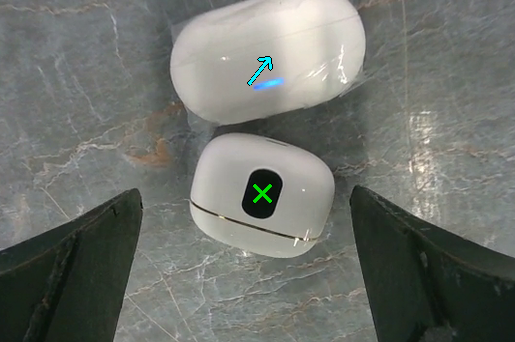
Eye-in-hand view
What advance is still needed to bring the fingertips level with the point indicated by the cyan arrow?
19 mm.
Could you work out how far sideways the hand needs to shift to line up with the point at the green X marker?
6 mm to the right.
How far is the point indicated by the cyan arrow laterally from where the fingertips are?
8 mm to the right.
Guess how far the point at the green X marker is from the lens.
136 mm.
